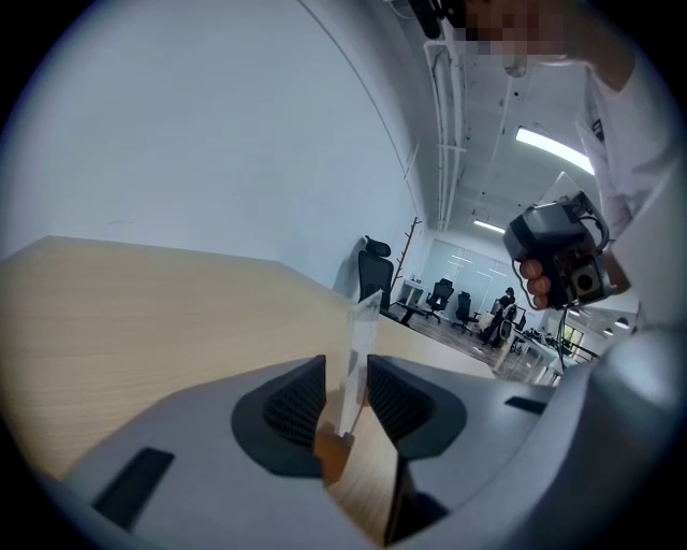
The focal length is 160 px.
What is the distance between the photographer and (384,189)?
1.56 metres

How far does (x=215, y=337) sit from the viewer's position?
0.20 m

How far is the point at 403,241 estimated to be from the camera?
277.1 cm

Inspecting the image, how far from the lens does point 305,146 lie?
69.6cm

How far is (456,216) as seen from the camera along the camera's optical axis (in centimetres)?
419.7

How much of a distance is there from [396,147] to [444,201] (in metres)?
2.33

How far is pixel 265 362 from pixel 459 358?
50.5cm

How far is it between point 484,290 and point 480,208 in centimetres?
240.5

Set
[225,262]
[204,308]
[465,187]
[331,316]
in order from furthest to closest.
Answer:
[465,187]
[225,262]
[331,316]
[204,308]

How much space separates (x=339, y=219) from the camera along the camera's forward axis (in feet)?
3.79

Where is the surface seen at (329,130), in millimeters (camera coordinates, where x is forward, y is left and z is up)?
(754, 85, 845)

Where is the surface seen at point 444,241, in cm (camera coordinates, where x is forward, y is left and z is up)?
(458.1, -320.7, 108.3)

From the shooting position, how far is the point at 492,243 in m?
3.87

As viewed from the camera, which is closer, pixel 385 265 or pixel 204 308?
pixel 204 308

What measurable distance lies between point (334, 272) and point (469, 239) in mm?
5017

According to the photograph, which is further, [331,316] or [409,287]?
[409,287]

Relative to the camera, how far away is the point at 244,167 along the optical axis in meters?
0.52
